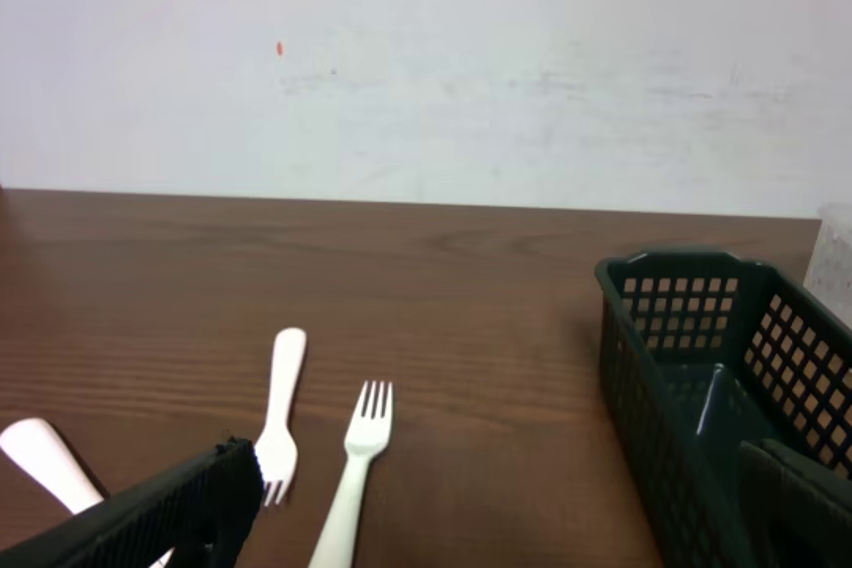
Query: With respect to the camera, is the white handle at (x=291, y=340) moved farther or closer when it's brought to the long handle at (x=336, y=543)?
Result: closer
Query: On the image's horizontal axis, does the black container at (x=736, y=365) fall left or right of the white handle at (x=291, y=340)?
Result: right
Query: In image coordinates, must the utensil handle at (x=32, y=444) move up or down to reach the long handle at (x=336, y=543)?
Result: down
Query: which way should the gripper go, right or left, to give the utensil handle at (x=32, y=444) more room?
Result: right
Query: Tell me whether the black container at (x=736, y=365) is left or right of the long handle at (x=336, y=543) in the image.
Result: right
